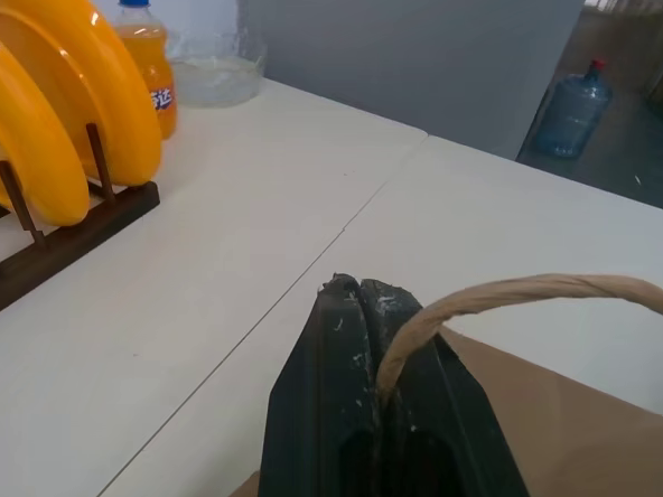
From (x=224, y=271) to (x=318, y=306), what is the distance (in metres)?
0.30

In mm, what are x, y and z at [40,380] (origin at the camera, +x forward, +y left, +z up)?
(275, 187, -85)

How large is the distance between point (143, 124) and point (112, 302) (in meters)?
0.14

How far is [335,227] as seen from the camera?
0.43 metres

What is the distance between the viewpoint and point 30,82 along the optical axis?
25.0 cm

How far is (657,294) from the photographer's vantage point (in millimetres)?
62

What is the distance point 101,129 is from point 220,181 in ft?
0.49

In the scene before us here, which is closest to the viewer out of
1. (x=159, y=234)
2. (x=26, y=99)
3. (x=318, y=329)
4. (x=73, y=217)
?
(x=318, y=329)

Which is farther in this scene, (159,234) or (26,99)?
(159,234)

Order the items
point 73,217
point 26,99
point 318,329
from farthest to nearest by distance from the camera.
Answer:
1. point 73,217
2. point 26,99
3. point 318,329

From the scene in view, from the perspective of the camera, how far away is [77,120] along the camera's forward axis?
33.7cm

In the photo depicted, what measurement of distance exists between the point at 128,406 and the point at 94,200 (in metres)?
0.22

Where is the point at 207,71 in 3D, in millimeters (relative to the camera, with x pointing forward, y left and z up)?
(577, 163, 234)

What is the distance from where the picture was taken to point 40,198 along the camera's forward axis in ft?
0.98

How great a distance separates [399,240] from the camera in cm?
42.5

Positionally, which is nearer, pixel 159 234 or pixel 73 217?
pixel 73 217

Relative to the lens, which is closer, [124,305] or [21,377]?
[21,377]

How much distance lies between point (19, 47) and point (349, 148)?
351mm

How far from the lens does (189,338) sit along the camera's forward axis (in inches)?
12.31

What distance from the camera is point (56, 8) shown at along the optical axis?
0.932 feet

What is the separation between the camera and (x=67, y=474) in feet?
0.77

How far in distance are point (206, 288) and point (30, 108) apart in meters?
0.17

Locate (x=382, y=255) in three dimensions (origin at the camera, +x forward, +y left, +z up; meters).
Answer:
(0.405, -0.046, -0.007)
